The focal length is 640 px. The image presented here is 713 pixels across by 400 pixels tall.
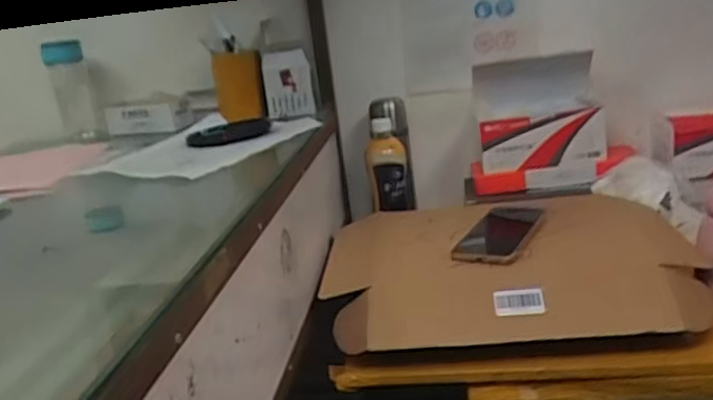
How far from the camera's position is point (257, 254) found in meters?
0.61

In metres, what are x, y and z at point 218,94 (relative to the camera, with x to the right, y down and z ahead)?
(-0.231, -0.177, 1.066)

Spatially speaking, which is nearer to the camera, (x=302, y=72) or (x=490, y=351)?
(x=490, y=351)

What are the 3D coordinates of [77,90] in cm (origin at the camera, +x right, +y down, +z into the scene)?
(-46.5, -18.2, 105.9)

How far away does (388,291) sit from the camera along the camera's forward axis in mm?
754

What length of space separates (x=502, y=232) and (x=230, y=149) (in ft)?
1.34

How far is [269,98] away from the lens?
1038 mm

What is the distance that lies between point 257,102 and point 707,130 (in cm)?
68.6

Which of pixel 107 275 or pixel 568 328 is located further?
pixel 107 275

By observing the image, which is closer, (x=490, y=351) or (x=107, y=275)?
(x=490, y=351)

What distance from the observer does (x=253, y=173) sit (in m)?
0.87

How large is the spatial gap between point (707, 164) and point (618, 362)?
429mm

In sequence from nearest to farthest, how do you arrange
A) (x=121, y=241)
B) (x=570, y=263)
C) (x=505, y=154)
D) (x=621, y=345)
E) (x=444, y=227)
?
(x=621, y=345), (x=570, y=263), (x=444, y=227), (x=505, y=154), (x=121, y=241)

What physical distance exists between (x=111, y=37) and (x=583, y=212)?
74.1cm

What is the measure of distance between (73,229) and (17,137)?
200 millimetres

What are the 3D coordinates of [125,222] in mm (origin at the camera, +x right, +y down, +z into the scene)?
(-405, 40, 1116)

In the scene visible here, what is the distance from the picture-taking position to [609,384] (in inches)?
26.69

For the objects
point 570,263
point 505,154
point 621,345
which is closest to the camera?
point 621,345

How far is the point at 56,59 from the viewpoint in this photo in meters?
1.02

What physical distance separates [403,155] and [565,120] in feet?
0.82

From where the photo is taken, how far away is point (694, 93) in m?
1.04

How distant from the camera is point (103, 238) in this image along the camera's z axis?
1173 mm

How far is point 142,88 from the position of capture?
1.07 metres
